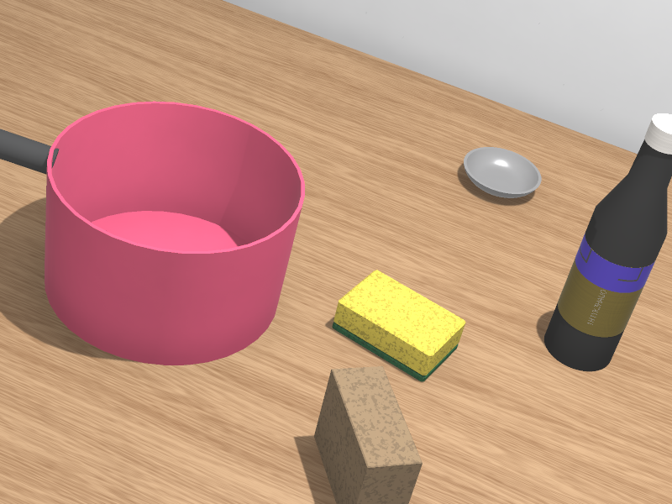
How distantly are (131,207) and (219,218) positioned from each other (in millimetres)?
78

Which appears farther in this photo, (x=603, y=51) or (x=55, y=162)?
(x=603, y=51)

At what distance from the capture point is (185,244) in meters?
1.079

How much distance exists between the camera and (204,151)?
3.511 ft

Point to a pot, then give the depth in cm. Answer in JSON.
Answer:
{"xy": [168, 204], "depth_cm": 110.5}

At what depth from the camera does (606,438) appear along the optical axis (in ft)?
3.262

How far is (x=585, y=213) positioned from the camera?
124.2 centimetres

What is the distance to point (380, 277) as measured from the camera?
41.29 inches

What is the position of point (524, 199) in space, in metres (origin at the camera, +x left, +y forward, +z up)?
(-0.188, 1.241, 0.052)

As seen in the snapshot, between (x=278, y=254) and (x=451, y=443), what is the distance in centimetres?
19.7

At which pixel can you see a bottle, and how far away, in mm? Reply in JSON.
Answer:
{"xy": [614, 258], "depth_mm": 981}

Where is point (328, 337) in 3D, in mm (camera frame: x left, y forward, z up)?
(6, 1026, -70)

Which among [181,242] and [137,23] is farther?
[137,23]

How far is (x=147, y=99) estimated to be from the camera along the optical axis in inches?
49.32

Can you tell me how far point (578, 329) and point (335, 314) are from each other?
0.201 meters

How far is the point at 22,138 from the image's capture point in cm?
95.8

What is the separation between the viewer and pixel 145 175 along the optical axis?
42.55 inches

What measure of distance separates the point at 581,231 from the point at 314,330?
1.079ft

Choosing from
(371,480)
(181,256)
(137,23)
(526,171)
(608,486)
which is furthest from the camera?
(137,23)
